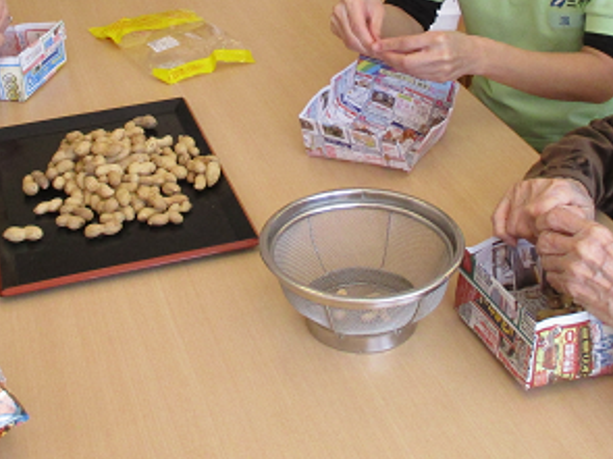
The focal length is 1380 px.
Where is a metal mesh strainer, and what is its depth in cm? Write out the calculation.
Pixel: (362, 264)
Endpoints: (262, 256), (454, 268)
Apparent span = √((454 − 262)² + (268 − 256)²) = 192 px
True span ≈ 22.7 cm
Distance = focal length × true span ÷ apparent span = 1380 × 22.7 ÷ 192 = 163.2 cm
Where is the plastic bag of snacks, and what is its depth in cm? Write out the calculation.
Pixel: (173, 44)
Endpoints: (92, 32), (252, 57)
Apparent span = √((252 − 92)² + (57 − 32)²) = 162 px
True span ≈ 26.8 cm
Distance = focal length × true span ÷ apparent span = 1380 × 26.8 ÷ 162 = 228.3 cm
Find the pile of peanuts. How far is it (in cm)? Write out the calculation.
Pixel: (119, 179)
Endpoints: (5, 231), (219, 160)
Apparent span = √((219 − 5)² + (231 − 160)²) = 225 px
True span ≈ 30.0 cm
Distance = focal length × true span ÷ apparent span = 1380 × 30.0 ÷ 225 = 184.0 cm
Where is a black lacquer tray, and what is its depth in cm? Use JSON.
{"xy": [119, 248], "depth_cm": 171.1}
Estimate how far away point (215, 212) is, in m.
1.775
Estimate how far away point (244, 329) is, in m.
1.573
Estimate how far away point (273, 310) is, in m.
1.598
